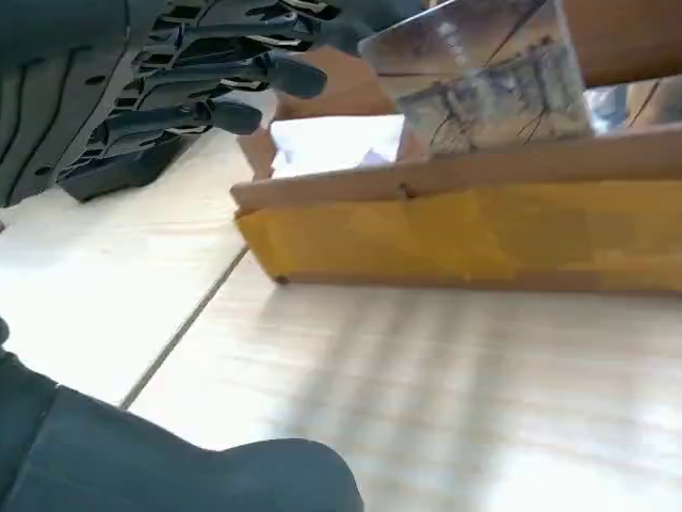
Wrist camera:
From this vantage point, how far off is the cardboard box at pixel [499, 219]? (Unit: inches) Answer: Looks like 7.1 in.
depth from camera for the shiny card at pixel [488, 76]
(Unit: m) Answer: Somewhere near 0.134 m.
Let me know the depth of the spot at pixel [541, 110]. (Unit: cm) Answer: It's 14.3 cm away.
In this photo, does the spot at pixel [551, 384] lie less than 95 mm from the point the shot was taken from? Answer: no
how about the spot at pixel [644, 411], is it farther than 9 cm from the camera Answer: yes
